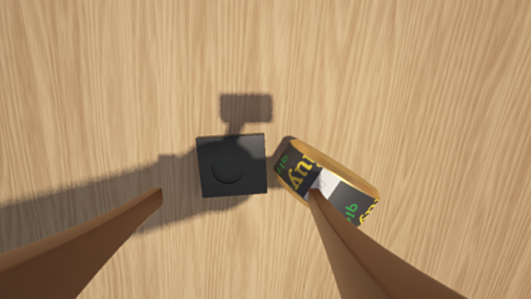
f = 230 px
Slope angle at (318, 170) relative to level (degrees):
36 degrees
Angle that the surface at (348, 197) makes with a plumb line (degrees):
88 degrees
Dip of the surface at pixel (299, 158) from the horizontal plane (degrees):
60 degrees
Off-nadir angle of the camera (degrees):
14 degrees
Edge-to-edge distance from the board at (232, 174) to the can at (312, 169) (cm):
1.3 cm
